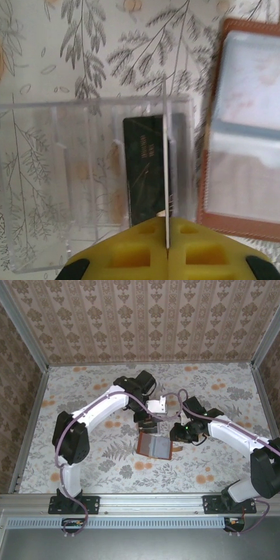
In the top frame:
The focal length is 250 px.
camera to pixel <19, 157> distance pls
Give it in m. 0.217 metres.
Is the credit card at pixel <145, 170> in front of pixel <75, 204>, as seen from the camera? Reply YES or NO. YES.
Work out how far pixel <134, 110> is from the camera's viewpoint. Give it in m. The depth is 0.199 metres.
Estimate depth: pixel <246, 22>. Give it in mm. I'd say 175 millimetres.
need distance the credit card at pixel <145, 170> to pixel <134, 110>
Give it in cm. Looks like 5.4 centimetres.
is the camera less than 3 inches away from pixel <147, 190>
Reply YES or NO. NO.
